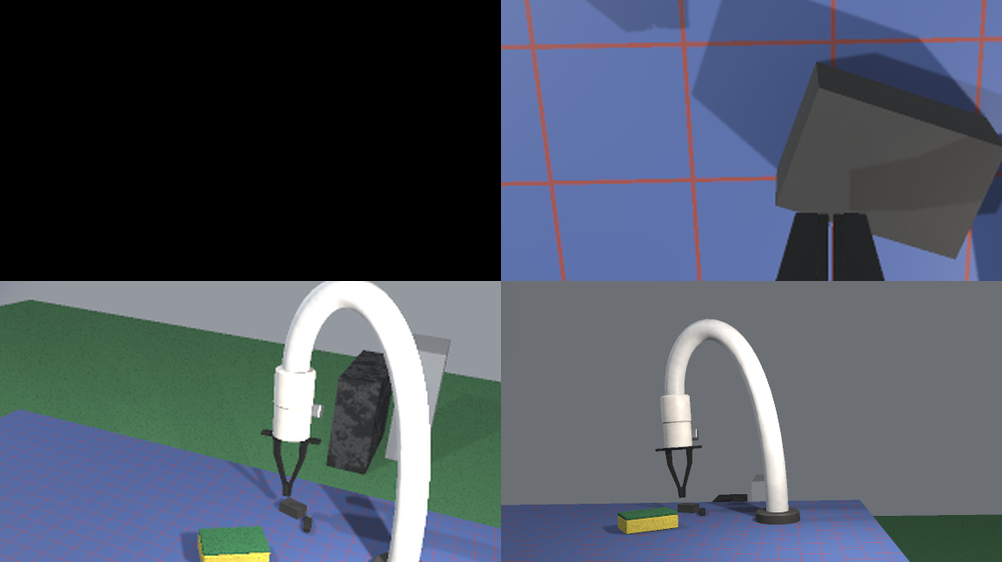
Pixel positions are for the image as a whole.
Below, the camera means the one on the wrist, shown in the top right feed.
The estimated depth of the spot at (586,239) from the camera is 7 inches.
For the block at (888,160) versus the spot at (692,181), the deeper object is the spot at (692,181).
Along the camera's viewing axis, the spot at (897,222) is 6 inches out.
